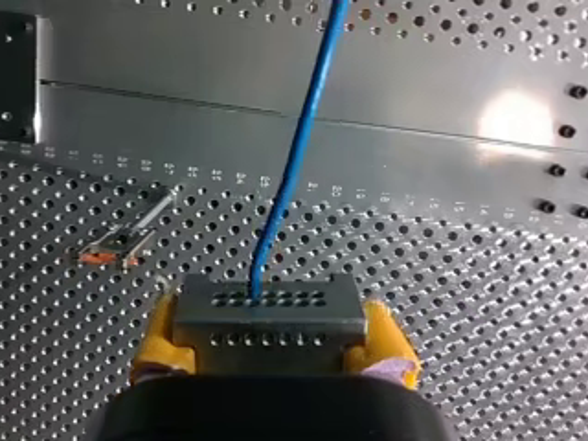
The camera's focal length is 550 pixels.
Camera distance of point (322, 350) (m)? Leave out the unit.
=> 0.143
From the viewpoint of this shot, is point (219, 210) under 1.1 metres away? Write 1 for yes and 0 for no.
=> 1
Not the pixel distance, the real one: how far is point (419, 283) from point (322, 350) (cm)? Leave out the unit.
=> 35.1
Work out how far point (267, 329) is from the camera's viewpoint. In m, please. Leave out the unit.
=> 0.140
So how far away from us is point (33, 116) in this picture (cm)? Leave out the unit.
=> 43.8
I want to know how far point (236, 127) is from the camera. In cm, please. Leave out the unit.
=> 44.5
